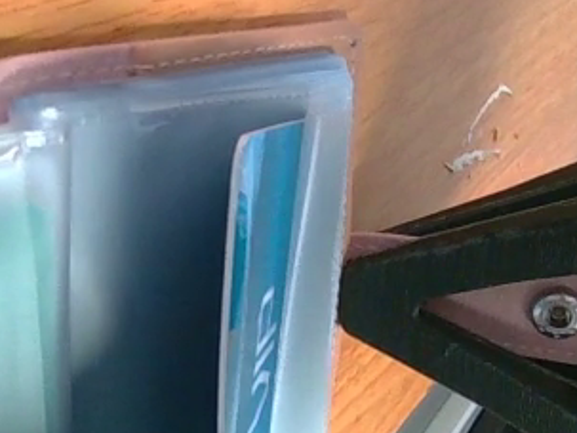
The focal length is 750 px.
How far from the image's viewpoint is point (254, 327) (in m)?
0.109

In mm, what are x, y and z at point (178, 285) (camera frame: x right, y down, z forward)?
(-15, 9, 98)

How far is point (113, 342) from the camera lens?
0.293 feet

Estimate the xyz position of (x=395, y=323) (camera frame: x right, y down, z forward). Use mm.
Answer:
(20, 20, 143)

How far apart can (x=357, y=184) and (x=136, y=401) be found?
0.075 metres

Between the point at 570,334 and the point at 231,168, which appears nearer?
the point at 231,168

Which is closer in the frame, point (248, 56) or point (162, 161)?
point (162, 161)

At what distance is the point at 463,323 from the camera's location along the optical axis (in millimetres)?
142

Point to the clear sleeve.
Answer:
(159, 321)

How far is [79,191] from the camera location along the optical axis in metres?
0.080

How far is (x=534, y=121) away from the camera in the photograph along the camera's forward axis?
0.265 meters

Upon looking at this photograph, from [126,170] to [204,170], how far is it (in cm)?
1.4

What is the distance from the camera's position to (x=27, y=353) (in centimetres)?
7.8

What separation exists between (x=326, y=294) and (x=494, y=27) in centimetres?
10.9

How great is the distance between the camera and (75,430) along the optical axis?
0.284 ft

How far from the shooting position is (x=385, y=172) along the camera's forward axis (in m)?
0.165

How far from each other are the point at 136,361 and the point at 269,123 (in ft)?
0.122
